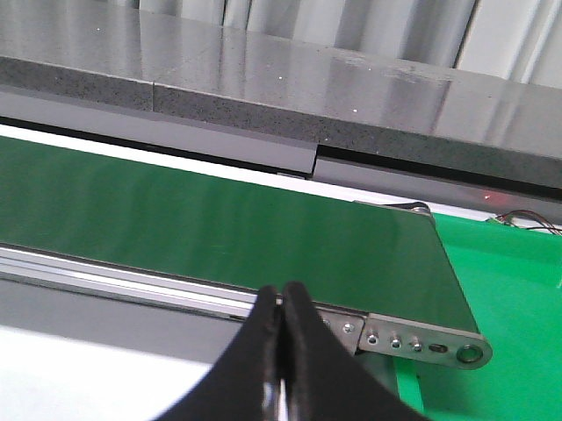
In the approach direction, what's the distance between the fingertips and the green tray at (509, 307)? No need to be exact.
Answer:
0.26 m.
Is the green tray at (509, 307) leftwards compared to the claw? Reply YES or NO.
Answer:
NO.
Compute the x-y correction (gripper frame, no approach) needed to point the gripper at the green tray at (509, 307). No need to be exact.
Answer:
Right: 0.22 m, down: 0.17 m.
